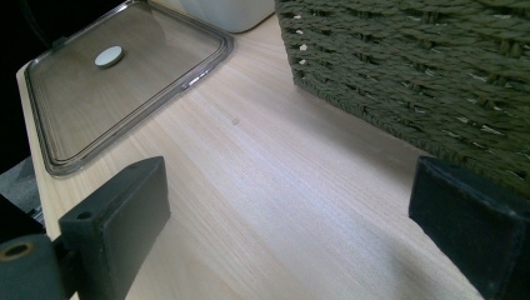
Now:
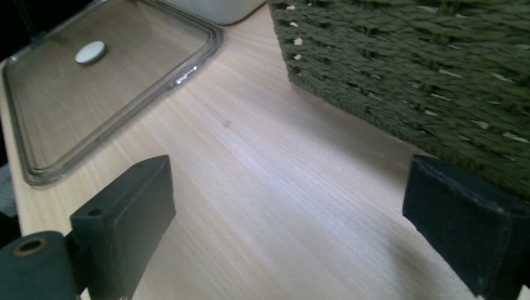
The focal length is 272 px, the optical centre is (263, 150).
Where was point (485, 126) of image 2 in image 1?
[465, 121]
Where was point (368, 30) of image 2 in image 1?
[363, 36]
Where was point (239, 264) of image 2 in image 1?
[244, 245]
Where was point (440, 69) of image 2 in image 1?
[426, 70]
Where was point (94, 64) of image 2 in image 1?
[112, 67]
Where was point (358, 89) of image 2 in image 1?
[356, 90]
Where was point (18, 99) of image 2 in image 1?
[40, 98]
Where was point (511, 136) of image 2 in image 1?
[487, 129]
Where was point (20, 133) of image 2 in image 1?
[42, 128]
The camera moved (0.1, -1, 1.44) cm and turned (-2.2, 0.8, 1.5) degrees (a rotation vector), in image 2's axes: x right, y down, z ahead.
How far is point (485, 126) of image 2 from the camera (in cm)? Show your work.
In image 1: (465, 121)
Lens distortion: small
Corrected for the turn = (465, 121) rotated by (2.2, -0.8, -1.5) degrees = (459, 106)
Parallax in x = 459 - 485 = -26 px
Pixels from centre = 459 - 263 = 196 px
Depth = (focal length * move right - pixels from centre * move ahead) / parallax = (272 * 0.1 - 196 * 1.44) / (-26) = (27.2 - 282.24) / (-26) = -255.04 / (-26) = 9.8 cm
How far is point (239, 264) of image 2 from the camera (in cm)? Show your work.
In image 1: (244, 245)
Lens distortion: small
Corrected for the turn = (244, 245) rotated by (2.2, -0.8, -1.5) degrees = (243, 234)
Parallax in y = 234 - 264 = -30 px
Pixels from centre = 234 - 150 = 84 px
Depth = (focal length * move down - pixels from centre * move ahead) / parallax = (272 * (-1) - 84 * 1.44) / (-30) = (-272 - 120.96) / (-30) = -392.96 / (-30) = 13.1 cm
